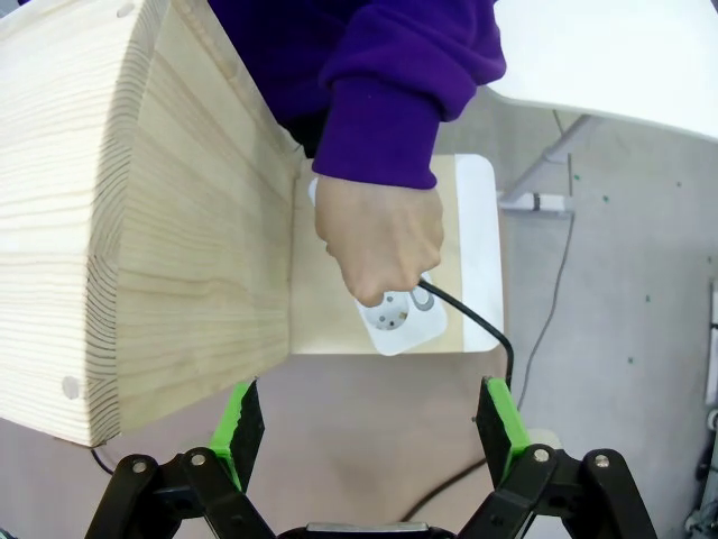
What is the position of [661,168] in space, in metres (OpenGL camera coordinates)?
(1.228, 0.445, -1.290)

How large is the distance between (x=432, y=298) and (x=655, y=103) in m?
0.477

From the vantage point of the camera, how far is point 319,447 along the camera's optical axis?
1.402ft

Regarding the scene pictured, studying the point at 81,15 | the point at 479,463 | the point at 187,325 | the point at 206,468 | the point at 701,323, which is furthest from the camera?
the point at 701,323

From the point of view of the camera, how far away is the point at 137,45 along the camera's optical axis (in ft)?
0.369

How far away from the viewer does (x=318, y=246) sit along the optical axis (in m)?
0.394

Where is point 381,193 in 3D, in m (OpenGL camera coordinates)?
(0.014, 0.052, -0.246)

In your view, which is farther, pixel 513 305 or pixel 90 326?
pixel 513 305

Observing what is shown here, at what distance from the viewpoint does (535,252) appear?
1.296m

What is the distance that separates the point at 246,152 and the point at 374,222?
0.094 meters

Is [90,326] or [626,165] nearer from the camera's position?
[90,326]

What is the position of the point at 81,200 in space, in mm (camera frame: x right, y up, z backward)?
(-86, 24, -104)

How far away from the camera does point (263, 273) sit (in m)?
0.300

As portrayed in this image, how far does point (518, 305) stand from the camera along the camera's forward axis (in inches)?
50.60

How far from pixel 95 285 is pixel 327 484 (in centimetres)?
39.4

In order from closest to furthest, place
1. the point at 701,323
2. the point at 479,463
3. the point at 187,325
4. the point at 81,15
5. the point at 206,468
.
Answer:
the point at 206,468 → the point at 81,15 → the point at 187,325 → the point at 479,463 → the point at 701,323

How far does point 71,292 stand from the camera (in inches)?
4.01

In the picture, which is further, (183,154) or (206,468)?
(183,154)

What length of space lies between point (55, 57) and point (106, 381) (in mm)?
125

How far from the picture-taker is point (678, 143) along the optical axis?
129.3cm

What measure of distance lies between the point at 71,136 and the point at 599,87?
0.596 metres

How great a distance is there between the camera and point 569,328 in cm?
126.6

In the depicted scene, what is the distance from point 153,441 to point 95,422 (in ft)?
1.346
